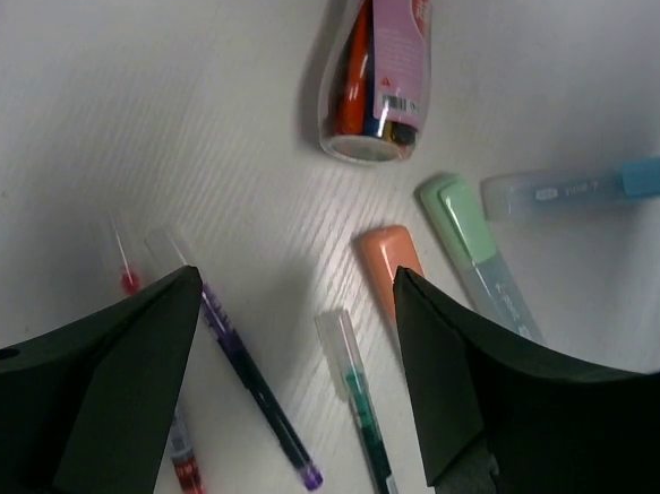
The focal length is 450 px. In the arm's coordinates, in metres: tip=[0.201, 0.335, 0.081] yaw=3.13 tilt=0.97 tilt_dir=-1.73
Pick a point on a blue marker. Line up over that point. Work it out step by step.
Blue marker: pixel (549, 191)
Where the gripper would land: (273, 273)
Gap right in the image ~ 0.142 m
Gap up in the image ~ 0.043 m
Image right, in the arm's axes = (cos(yaw), sin(yaw)) = (cos(3.13), sin(3.13)) = (-1.000, 0.012)
Image up, in the arm's axes = (-sin(yaw), cos(yaw)) = (-0.012, -1.000)
Move = gap right * image right + gap up * image up = 0.142 * (-1.000, 0.012) + 0.043 * (-0.012, -1.000) = (-0.143, -0.041) m
Target = tip + move = (0.201, 0.335) + (-0.143, -0.041) = (0.058, 0.294) m
Distance to move = sqrt((-0.143)**2 + (-0.041)**2) = 0.149 m
Lined up before the move (within 0.02 m)? 0.149 >= 0.02, so no
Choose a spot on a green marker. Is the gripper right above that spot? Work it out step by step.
Green marker: pixel (452, 206)
Where the gripper would land: (273, 273)
Gap right in the image ~ 0.086 m
Gap up in the image ~ 0.033 m
Image right, in the arm's axes = (cos(yaw), sin(yaw)) = (cos(3.13), sin(3.13)) = (-1.000, 0.012)
Image up, in the arm's axes = (-sin(yaw), cos(yaw)) = (-0.012, -1.000)
Move = gap right * image right + gap up * image up = 0.086 * (-1.000, 0.012) + 0.033 * (-0.012, -1.000) = (-0.086, -0.032) m
Target = tip + move = (0.201, 0.335) + (-0.086, -0.032) = (0.115, 0.303) m
Distance to move = sqrt((-0.086)**2 + (-0.032)**2) = 0.092 m
Lined up (within 0.02 m)? 0.092 >= 0.02, so no
